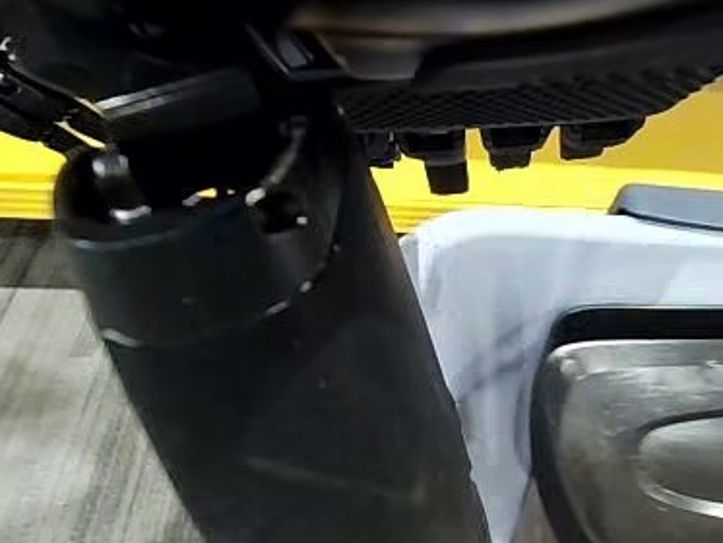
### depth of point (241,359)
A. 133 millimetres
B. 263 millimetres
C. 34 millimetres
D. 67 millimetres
D

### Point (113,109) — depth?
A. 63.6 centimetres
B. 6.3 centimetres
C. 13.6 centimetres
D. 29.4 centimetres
B

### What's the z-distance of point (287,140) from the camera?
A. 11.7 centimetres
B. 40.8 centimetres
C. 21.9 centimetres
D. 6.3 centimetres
D

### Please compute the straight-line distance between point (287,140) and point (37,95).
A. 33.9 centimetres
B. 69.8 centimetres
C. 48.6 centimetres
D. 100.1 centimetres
A

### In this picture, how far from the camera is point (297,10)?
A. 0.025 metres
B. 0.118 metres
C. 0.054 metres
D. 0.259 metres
C

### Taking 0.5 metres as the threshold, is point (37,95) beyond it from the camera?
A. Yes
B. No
B

